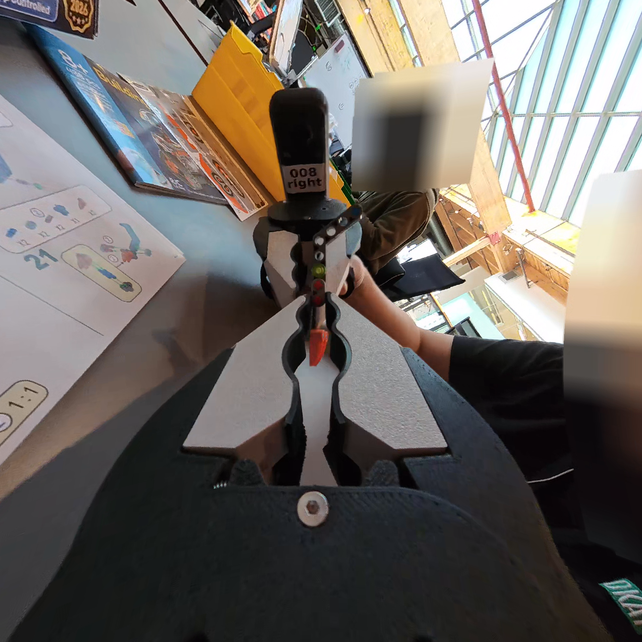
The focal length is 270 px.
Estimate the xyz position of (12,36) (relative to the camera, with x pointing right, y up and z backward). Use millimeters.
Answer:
(-198, 182, -173)

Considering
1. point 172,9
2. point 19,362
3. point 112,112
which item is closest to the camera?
point 19,362

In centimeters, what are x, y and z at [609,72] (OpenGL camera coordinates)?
(448.4, 386.0, -418.8)

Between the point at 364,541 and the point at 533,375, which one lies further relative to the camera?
the point at 533,375

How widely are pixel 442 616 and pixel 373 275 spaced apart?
1200 mm

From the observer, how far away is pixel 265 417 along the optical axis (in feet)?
0.235

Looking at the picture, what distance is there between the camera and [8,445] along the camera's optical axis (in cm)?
8.2

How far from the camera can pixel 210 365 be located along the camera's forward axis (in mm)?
88

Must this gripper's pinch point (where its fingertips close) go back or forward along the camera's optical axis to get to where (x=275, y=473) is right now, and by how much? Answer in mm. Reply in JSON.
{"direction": "forward", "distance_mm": 19}

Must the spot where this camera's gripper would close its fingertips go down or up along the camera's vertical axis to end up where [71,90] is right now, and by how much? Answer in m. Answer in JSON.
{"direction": "up", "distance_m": 0.147}

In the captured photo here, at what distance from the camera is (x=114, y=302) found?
14.1cm

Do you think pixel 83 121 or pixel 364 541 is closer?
pixel 364 541

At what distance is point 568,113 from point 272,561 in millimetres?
7561

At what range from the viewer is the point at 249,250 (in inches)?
11.94

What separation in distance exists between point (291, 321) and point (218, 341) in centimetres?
10.3

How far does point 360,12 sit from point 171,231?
7302 mm

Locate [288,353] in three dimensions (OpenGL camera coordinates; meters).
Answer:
(-0.012, -0.011, -0.095)

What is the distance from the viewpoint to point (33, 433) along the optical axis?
0.095 meters

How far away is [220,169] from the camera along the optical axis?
33.8cm

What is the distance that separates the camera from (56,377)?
101 mm

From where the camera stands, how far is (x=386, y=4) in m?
4.727

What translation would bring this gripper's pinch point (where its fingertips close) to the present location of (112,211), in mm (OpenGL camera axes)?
(-131, 55, -16)

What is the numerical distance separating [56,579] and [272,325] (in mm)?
79

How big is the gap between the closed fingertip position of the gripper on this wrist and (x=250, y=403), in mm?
88

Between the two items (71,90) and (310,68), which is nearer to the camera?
(71,90)

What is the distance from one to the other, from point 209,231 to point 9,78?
13.6 cm

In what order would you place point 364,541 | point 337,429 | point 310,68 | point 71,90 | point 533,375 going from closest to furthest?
point 364,541 → point 337,429 → point 71,90 → point 533,375 → point 310,68
